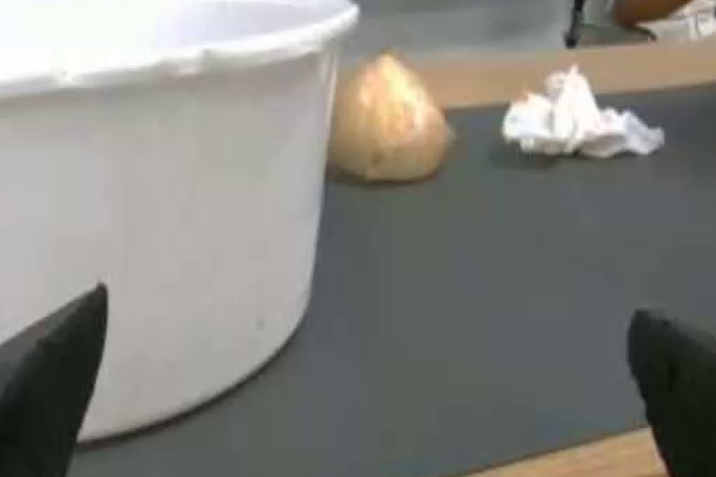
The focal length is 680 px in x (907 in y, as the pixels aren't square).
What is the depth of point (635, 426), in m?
0.225
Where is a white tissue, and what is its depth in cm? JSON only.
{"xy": [552, 123], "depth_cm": 45.9}
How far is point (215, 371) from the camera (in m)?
0.231
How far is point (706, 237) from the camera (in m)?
0.342
